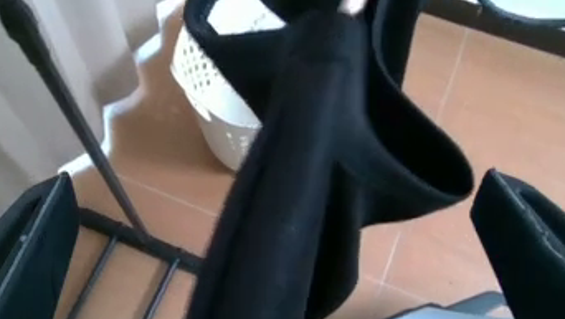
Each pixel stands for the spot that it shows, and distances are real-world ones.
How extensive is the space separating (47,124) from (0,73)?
0.225 metres

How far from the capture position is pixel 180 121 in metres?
1.443

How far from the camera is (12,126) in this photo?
3.369ft

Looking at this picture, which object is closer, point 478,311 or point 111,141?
point 478,311

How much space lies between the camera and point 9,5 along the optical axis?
0.540 m

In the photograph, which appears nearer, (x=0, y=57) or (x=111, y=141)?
(x=0, y=57)

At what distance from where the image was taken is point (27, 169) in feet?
3.552

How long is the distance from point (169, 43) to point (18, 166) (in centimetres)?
64.0

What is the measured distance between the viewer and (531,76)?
1.527 metres

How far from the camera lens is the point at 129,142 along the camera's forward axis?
4.625 feet

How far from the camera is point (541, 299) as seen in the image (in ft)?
0.451

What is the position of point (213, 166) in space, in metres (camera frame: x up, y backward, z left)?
(-0.017, -1.381, 0.180)

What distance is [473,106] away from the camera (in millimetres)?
1482

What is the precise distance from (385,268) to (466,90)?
21.90 inches

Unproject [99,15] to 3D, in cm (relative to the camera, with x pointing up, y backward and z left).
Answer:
(30.6, -114.7, 39.2)

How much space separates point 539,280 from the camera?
0.453 feet

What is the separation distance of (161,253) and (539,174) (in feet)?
3.139

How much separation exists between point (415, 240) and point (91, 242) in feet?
2.584

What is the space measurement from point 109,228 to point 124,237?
0.043m

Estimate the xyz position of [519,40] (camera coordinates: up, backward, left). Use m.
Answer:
(0.323, -1.561, -0.646)
